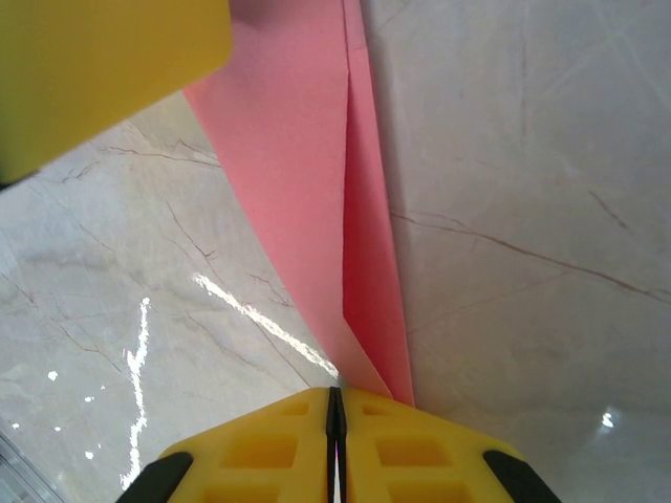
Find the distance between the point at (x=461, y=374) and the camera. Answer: 77 mm
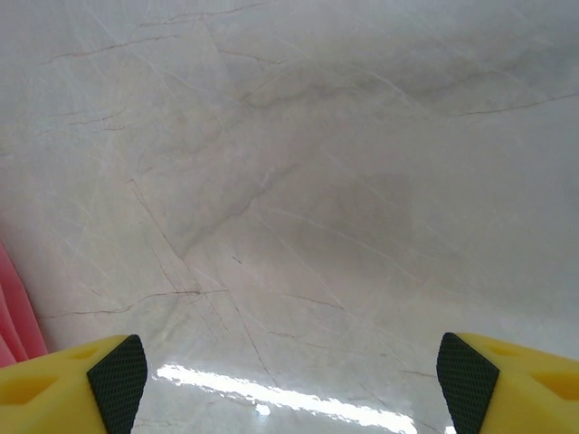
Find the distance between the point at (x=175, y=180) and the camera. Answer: 154 mm
